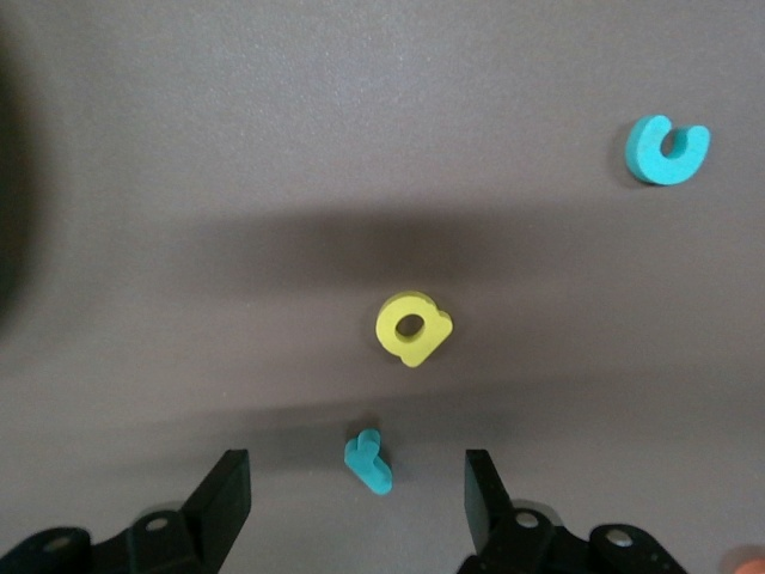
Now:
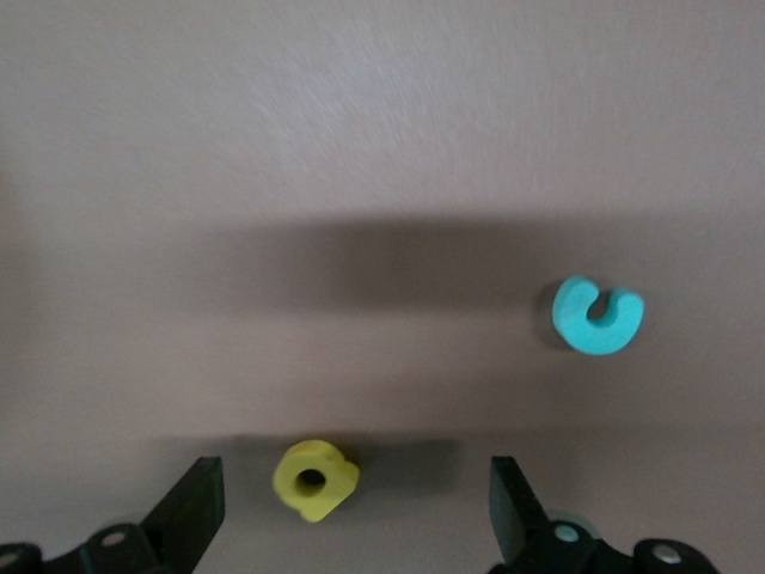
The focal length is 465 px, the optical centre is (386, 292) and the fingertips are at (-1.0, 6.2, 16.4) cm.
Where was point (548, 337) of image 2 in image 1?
[622, 178]
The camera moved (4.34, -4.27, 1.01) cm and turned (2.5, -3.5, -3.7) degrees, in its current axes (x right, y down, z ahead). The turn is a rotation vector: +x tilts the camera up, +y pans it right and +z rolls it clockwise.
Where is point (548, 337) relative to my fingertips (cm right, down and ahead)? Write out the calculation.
In image 1: (622, 178)
Lens distortion: small
Without the rotation = (622, 178) rotated by (-2.5, 3.5, 3.7) degrees = (663, 212)
Disparity in y = 212 − 337 = -125 px
Pixels from centre = 212 − 292 = -80 px
Depth = (focal length × move down − pixels from centre × move ahead) ÷ disparity = (465 × (-4.27) − (-80) × 1.01) ÷ (-125) = (-1985.55 − (-80.8)) ÷ (-125) = -1904.75 ÷ (-125) = 15.2 cm
Right of the camera = (x − centre x) × depth ÷ focal length = (548 − 386) × 15.2 ÷ 465 = 5.3 cm
Down from the camera = (y − centre y) × depth ÷ focal length = (337 − 292) × 15.2 ÷ 465 = 1.5 cm
Offset = (right, down, depth) − fingertips = (5.3, 1.5, 15.2) − (-1.0, 6.2, 16.4) = (6.3, -4.7, -1.2) cm
Between the fingers? no
